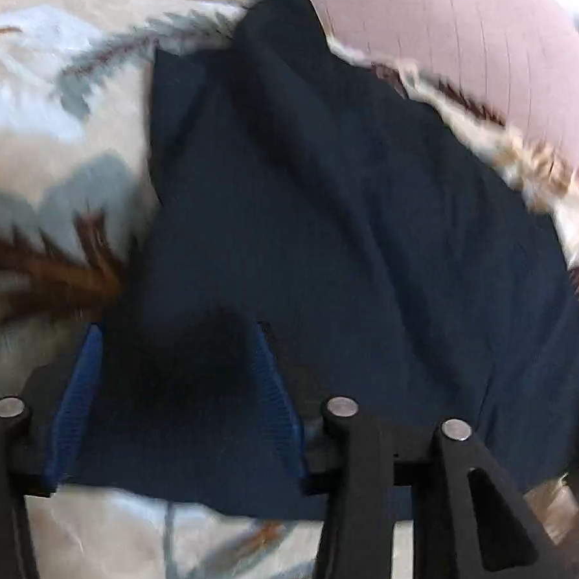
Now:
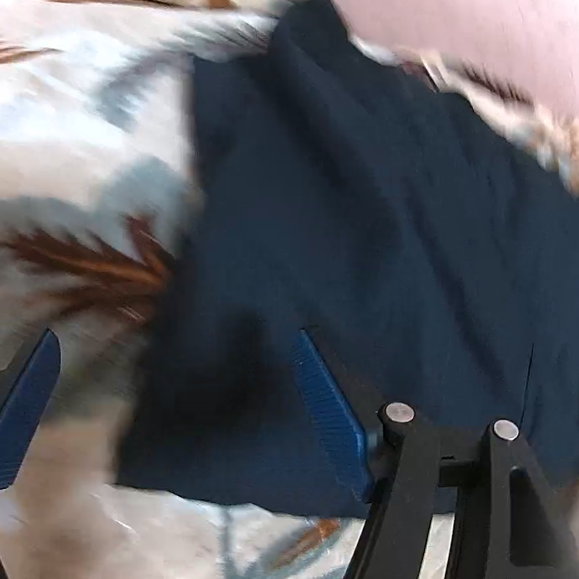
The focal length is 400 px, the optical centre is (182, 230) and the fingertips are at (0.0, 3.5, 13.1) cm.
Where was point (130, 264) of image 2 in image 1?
[78, 268]
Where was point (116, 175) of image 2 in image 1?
[69, 170]
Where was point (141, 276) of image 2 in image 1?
[88, 281]
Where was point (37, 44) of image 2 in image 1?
[0, 21]
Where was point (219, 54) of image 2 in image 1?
[186, 44]
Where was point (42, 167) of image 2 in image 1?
out of view
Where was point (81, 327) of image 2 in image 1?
[25, 333]
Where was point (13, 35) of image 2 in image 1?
out of view
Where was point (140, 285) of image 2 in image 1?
[87, 291]
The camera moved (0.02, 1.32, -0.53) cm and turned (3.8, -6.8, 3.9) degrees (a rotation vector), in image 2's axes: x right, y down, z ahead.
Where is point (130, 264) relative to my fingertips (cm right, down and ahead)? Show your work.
In image 1: (78, 268)
Lens distortion: small
Corrected for the turn = (78, 268) rotated by (-3.8, 6.8, -3.9) degrees = (130, 299)
Shift in y = 299 - 264 = 35 px
Pixels from centre = 299 - 230 = 69 px
Depth = (focal length × move down - pixels from centre × move ahead) / shift = (400 × 1.32 - 69 × (-0.53)) / 35 = (528 - (-36.57)) / 35 = 564.57 / 35 = 16.1 cm
Right of the camera = (x - centre x) × depth / focal length = (130 - 182) × 16.1 / 400 = -2.1 cm
Down from the camera = (y - centre y) × depth / focal length = (264 - 230) × 16.1 / 400 = 1.4 cm
Offset = (right, down, depth) - fingertips = (-2.1, 1.4, 16.1) - (0.0, 3.5, 13.1) = (-2.1, -2.1, 3.0) cm
Between the fingers? no
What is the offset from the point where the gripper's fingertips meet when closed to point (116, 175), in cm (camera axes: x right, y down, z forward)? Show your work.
In image 1: (69, 170)
Lens distortion: small
Corrected for the turn = (69, 170) rotated by (-3.8, 6.8, -3.9) degrees = (117, 204)
Shift in y = 204 - 175 = 29 px
Pixels from centre = 204 - 230 = -26 px
Depth = (focal length × move down - pixels from centre × move ahead) / shift = (400 × 1.32 - (-26) × (-0.53)) / 29 = (528 - 13.78) / 29 = 514.22 / 29 = 17.7 cm
Right of the camera = (x - centre x) × depth / focal length = (116 - 182) × 17.7 / 400 = -2.9 cm
Down from the camera = (y - centre y) × depth / focal length = (175 - 230) × 17.7 / 400 = -2.4 cm
Offset = (right, down, depth) - fingertips = (-2.9, -2.4, 17.7) - (0.0, 3.5, 13.1) = (-2.9, -5.9, 4.6) cm
Between the fingers? no
